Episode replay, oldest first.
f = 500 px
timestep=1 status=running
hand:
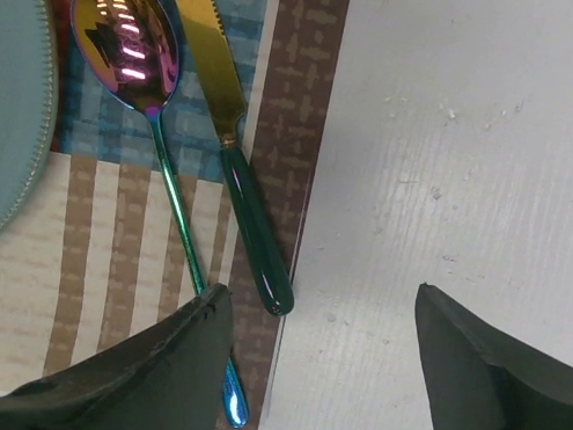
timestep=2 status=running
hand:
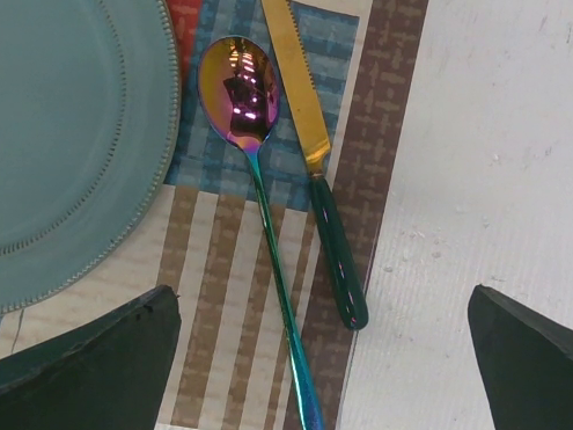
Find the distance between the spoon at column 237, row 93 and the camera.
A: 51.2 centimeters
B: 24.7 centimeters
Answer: B: 24.7 centimeters
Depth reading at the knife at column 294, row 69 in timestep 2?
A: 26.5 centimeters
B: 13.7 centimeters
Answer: A: 26.5 centimeters
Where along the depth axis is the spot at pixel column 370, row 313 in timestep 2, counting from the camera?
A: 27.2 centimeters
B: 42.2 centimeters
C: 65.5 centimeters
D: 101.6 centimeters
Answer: A: 27.2 centimeters
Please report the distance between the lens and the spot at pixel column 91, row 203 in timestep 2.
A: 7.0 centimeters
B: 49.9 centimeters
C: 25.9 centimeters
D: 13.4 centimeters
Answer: C: 25.9 centimeters
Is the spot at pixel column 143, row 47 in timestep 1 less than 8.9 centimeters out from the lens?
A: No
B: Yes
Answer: A: No
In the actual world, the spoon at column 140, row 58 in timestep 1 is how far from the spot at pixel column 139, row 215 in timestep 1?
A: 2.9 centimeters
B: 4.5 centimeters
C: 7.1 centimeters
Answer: C: 7.1 centimeters
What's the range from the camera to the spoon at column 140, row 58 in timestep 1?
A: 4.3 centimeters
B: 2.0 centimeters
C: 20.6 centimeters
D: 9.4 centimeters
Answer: C: 20.6 centimeters
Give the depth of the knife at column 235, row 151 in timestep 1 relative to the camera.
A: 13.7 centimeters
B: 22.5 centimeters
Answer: B: 22.5 centimeters
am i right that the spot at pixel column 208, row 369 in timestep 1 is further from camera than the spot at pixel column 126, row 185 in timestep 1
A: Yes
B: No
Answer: B: No
